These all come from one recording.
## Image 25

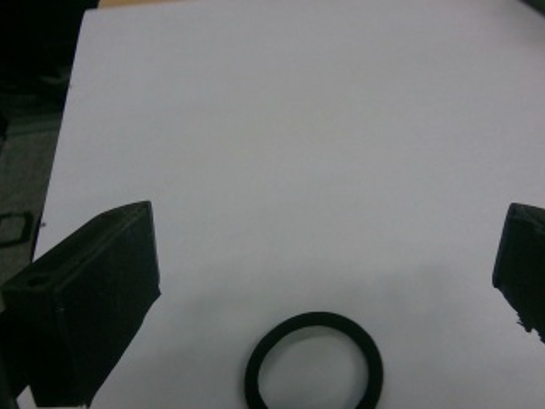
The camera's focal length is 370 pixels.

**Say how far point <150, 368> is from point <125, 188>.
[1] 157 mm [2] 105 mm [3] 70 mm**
[2] 105 mm

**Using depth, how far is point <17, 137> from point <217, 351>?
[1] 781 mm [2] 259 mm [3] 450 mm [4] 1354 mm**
[4] 1354 mm

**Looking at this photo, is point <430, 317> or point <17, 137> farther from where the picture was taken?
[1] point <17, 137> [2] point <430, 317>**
[1] point <17, 137>

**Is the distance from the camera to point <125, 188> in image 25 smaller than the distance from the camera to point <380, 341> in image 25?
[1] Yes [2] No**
[2] No

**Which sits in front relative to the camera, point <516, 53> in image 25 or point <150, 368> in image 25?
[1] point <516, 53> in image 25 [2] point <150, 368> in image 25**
[2] point <150, 368> in image 25

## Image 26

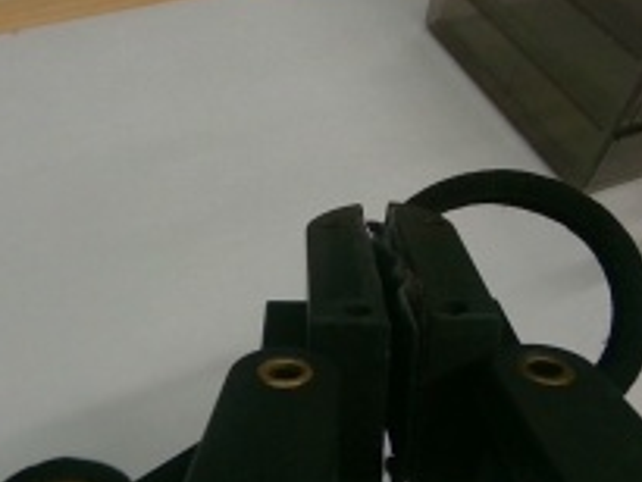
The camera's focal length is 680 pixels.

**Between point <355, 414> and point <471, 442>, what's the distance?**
15 mm

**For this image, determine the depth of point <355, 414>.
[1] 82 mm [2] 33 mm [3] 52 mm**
[1] 82 mm

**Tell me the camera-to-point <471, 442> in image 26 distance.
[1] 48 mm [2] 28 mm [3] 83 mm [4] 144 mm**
[3] 83 mm

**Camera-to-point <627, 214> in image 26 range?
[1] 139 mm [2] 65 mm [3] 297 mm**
[3] 297 mm

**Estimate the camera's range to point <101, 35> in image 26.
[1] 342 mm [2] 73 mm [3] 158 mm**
[1] 342 mm

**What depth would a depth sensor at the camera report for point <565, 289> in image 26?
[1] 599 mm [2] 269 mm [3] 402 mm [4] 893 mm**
[2] 269 mm

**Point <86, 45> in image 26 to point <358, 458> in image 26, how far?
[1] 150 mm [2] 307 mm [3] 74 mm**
[2] 307 mm

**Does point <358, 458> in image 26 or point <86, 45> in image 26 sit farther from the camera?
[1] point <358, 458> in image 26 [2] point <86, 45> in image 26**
[2] point <86, 45> in image 26

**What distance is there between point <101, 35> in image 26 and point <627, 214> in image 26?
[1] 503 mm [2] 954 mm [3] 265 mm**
[3] 265 mm

